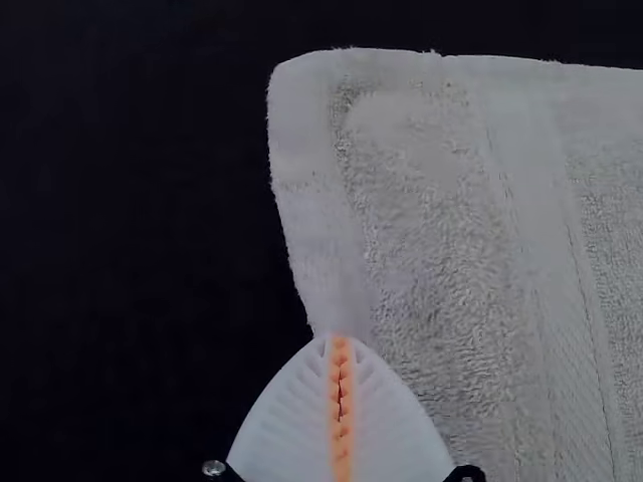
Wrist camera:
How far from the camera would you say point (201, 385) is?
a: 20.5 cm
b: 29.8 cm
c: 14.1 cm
c
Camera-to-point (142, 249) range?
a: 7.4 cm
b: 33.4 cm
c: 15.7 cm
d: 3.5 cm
c
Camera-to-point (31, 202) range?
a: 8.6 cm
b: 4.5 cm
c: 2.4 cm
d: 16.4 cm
d
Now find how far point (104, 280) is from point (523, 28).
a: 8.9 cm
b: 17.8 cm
b
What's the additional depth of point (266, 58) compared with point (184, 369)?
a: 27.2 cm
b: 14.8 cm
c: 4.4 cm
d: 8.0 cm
c
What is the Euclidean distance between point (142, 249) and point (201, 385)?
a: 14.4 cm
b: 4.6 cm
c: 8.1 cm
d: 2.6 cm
b
